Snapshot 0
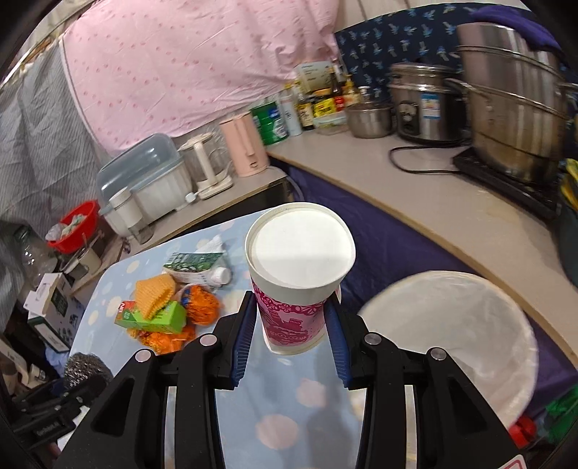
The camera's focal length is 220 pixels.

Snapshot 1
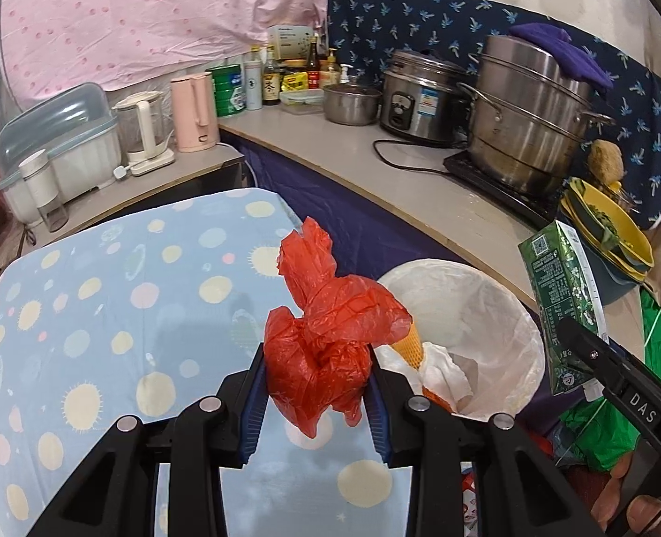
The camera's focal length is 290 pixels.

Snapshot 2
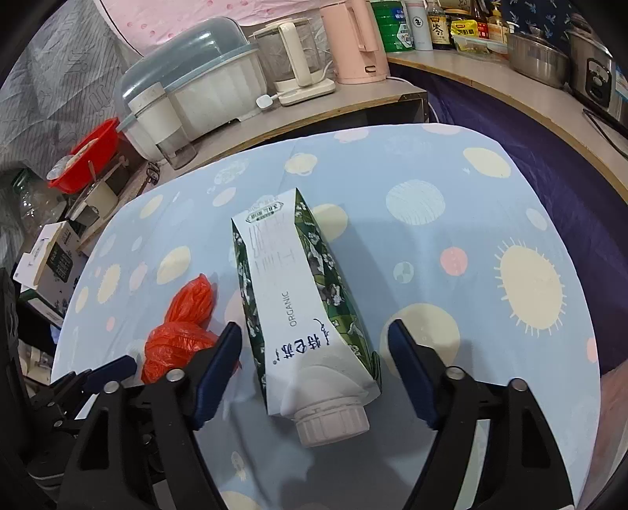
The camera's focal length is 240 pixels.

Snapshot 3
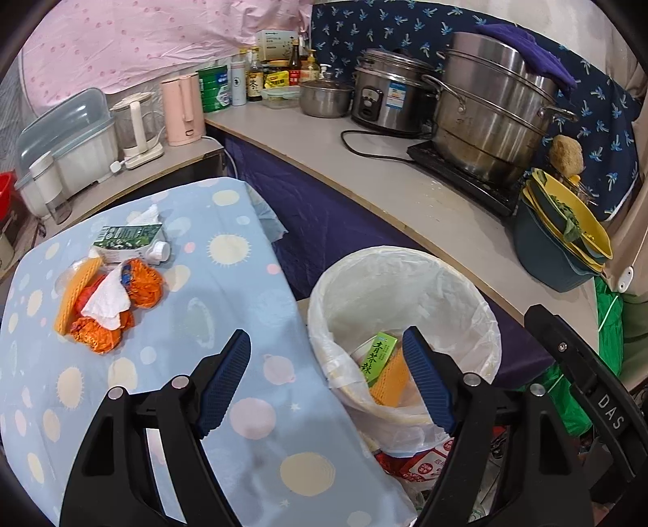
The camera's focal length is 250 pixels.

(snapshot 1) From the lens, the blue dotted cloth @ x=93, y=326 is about 29.1 cm away.
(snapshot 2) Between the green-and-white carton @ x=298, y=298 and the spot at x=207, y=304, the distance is 9.1 cm.
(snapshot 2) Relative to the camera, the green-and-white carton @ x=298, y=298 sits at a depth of 10.2 cm.
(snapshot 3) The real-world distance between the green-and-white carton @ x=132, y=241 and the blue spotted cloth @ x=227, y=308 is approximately 17.5 cm.
